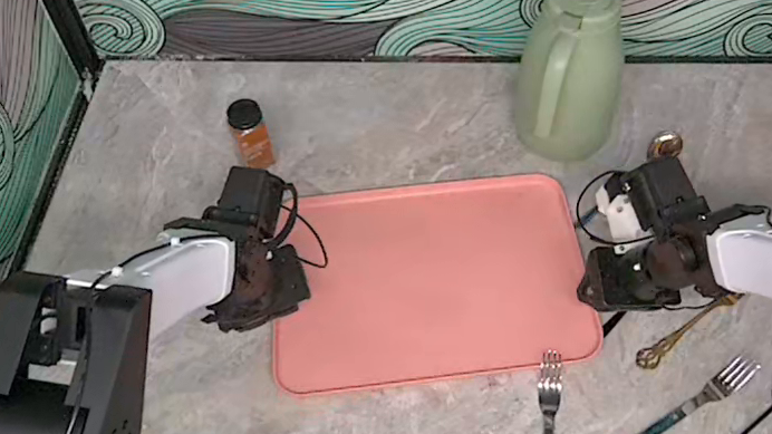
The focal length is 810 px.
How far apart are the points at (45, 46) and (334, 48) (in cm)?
41.4
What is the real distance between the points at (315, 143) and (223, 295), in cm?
46.4
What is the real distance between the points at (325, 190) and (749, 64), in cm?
68.1
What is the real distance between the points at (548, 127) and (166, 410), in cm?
54.3
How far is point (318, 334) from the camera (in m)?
0.946
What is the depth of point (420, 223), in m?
1.095
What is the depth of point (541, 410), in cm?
89.3
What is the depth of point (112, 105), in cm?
118.3
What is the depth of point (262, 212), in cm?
80.5
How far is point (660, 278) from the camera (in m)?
0.822
